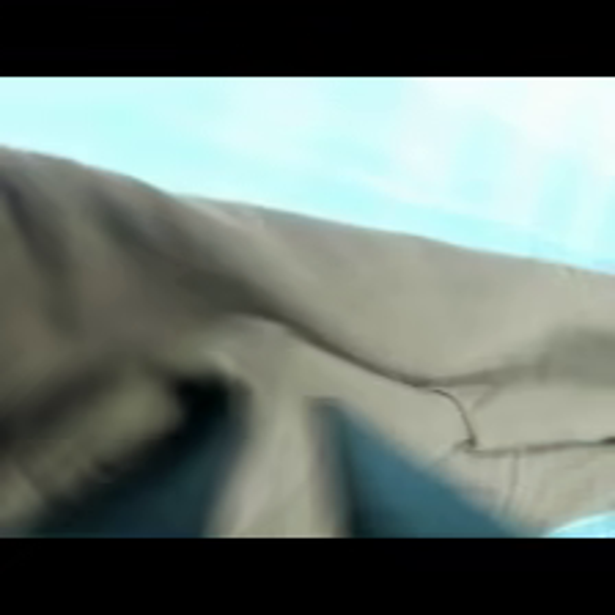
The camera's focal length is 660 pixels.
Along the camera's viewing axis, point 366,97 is 9.7 inches out.
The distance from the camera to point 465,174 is 11.6 inches.
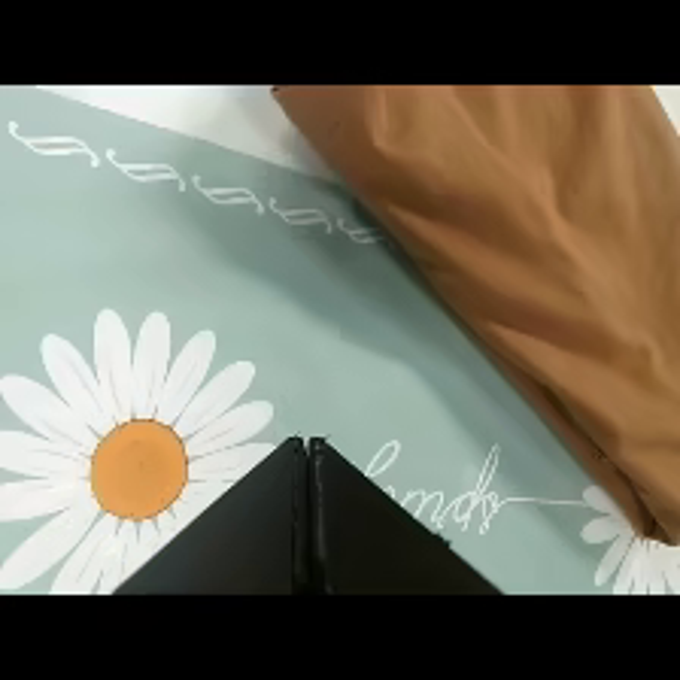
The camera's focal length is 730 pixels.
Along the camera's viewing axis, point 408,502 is 13.5 inches out.
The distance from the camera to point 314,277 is 12.6 inches.
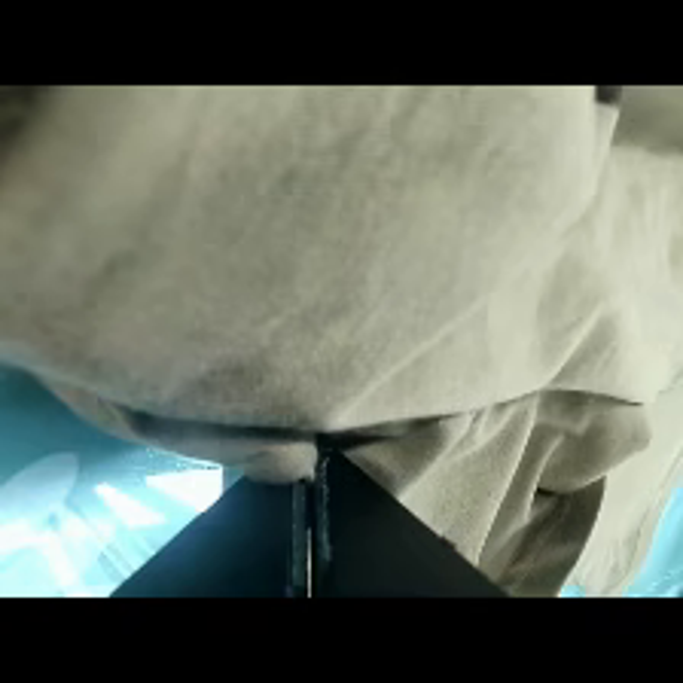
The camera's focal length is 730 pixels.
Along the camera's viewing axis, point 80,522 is 6.0 inches out.
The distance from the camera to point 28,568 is 5.8 inches.
